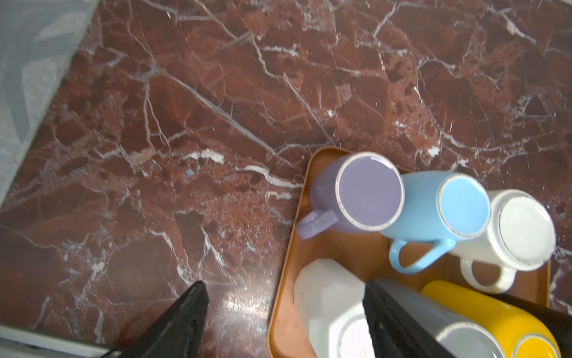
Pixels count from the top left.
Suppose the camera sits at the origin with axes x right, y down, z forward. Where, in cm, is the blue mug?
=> (15.1, 3.1, 18.8)
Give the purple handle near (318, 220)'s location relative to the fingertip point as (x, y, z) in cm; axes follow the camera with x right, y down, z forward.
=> (3.7, -0.9, 12.0)
